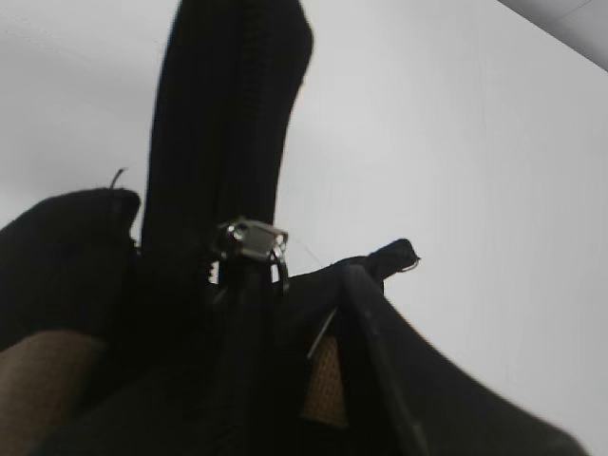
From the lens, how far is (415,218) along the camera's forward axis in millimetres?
383

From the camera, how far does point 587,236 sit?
0.513 meters

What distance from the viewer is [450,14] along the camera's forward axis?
522 millimetres

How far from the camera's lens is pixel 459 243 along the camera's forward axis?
40.0 cm

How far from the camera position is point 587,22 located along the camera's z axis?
66.5 cm

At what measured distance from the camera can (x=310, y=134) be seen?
35.3 cm

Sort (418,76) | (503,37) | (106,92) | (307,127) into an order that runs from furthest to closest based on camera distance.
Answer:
(503,37), (418,76), (307,127), (106,92)

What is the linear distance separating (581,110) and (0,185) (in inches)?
25.46

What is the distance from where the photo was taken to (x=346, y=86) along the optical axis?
0.393 meters

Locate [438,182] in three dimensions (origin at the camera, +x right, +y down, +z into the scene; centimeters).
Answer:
(11.7, -2.5, 41.3)

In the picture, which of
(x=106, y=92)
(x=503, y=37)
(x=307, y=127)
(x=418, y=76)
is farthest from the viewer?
(x=503, y=37)

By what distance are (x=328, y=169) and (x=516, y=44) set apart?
0.377 meters

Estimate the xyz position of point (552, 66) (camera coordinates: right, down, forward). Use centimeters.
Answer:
(32.1, -18.9, 61.2)

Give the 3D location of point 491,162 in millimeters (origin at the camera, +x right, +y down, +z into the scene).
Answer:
(184, -48, 466)

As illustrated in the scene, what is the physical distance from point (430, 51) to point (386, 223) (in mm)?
215

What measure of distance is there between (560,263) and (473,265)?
5.14 inches

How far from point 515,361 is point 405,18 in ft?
1.105

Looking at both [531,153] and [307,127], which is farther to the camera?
[531,153]

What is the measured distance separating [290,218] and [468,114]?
25.6 cm

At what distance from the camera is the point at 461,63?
499mm

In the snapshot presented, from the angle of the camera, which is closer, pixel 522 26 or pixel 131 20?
pixel 131 20

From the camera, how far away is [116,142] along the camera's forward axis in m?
0.274
